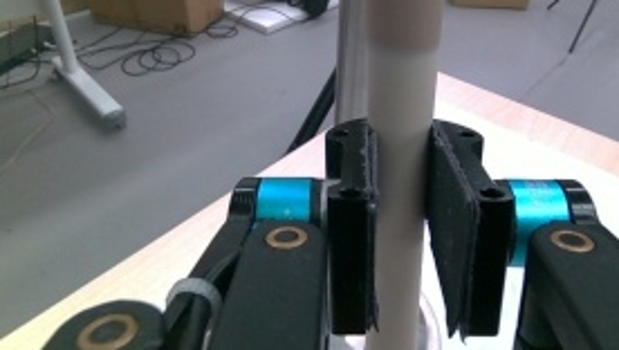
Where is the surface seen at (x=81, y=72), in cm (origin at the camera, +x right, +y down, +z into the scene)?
(-80.4, -36.5, 177.8)

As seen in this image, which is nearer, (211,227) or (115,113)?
(211,227)

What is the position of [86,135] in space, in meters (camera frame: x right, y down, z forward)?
(-0.713, -0.129, 1.624)

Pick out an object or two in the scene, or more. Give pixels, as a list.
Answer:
- handle (398, 95)

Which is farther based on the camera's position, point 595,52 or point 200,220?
point 595,52

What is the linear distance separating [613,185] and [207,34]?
1.99 metres

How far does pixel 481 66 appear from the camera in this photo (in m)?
2.01

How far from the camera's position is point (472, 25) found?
91.79 inches

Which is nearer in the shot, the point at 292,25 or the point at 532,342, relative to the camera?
the point at 532,342

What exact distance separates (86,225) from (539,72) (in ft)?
5.80

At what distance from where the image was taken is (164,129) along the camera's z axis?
1647mm

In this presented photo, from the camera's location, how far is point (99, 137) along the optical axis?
1610mm

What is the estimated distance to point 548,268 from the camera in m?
0.06

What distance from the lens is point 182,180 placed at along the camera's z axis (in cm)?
145.9

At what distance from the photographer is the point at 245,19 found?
2259mm

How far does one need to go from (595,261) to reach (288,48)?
2.13 metres

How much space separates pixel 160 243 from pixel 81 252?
92.8 centimetres

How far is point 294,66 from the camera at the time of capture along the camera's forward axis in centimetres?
198.3
